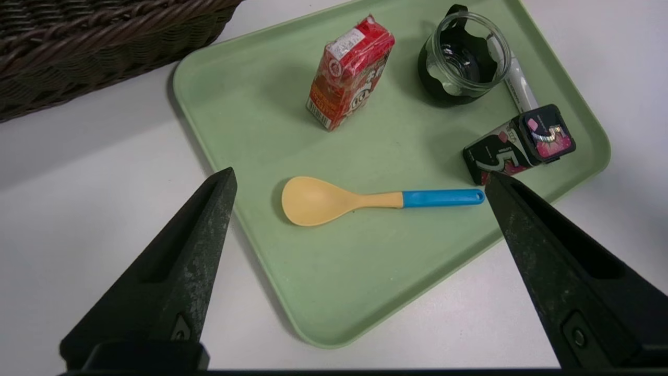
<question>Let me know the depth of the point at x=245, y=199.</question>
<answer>Roughly 27.3 centimeters.</answer>
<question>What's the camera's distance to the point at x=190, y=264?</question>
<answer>8.1 centimeters from the camera.</answer>
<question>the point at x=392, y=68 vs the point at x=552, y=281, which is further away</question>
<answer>I'd go with the point at x=392, y=68.</answer>
